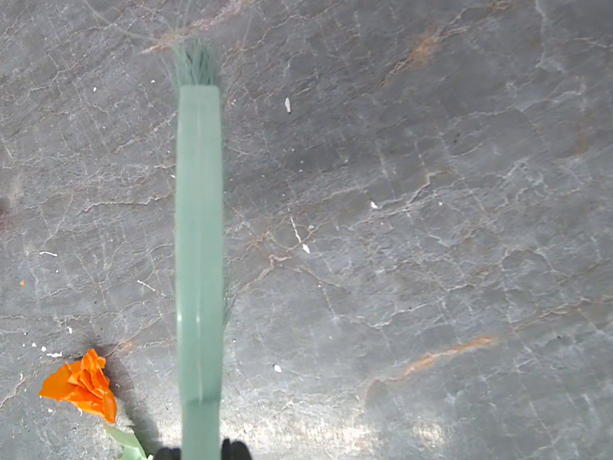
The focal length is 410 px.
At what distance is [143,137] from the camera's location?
27.4 cm

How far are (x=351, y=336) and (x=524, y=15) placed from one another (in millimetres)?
202

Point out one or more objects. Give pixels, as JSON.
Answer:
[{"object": "teal bristle brush", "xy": [200, 249]}]

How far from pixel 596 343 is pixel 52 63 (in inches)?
15.41

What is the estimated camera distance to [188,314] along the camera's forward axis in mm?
74

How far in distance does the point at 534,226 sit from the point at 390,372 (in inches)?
4.49

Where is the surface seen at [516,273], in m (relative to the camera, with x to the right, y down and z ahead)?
(0.115, 0.024, 0.275)

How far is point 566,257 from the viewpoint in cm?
27.5

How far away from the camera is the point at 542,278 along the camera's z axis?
27.5cm

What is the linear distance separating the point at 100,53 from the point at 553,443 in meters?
0.37

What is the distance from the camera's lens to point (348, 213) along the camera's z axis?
0.903ft

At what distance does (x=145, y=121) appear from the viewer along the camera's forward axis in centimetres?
27.4

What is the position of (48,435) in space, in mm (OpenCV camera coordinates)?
(-199, 151, 273)

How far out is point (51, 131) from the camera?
27.4 cm

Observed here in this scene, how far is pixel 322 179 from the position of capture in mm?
275
